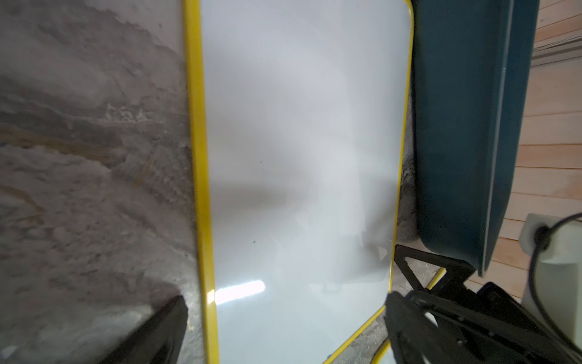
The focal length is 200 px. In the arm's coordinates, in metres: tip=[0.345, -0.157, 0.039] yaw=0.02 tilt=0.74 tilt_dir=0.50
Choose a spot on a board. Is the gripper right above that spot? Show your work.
Board: pixel (298, 157)
Spot straight below the gripper: (254, 274)
Offset right in the picture ≈ 0.031 m
Offset up in the picture ≈ 0.061 m
Picture right, in the arm's axes = (cos(yaw), sin(yaw)) = (cos(0.02), sin(0.02)) = (1.000, 0.020)
Picture up, in the arm's axes = (-sin(yaw), cos(yaw)) = (-0.020, 1.000)
Move = offset right × picture right + offset up × picture up = 0.031 × (1.000, 0.020) + 0.061 × (-0.020, 1.000) = (0.030, 0.062) m
Goal = tip + move = (0.345, -0.157) + (0.030, 0.062) = (0.375, -0.095) m
Length of the move = √(0.030² + 0.062²) = 0.069 m
Lined up (within 0.02 m)? 0.069 ≥ 0.02, so no
